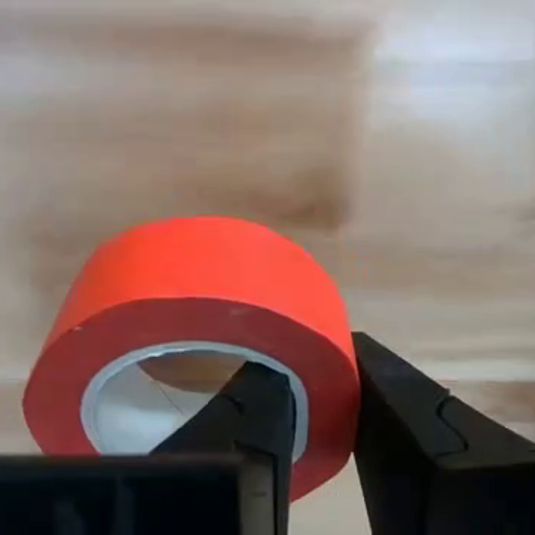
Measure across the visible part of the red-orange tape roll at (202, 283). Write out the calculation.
True size ~ 5.0 cm
Edges: (56, 320), (357, 376)
Apparent size = sqrt((357 - 56)**2 + (376 - 320)**2) = 306 px
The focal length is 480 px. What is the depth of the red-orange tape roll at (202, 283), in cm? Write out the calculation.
Distance = focal length * true size / apparent size = 480 * 5.0 / 306 = 7.8 cm
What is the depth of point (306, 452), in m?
0.09
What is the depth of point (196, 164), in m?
0.10
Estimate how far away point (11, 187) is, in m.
0.10
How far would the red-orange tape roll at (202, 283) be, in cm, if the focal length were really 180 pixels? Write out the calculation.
Distance = focal length * true size / apparent size = 180 * 5.0 / 306 = 2.9 cm
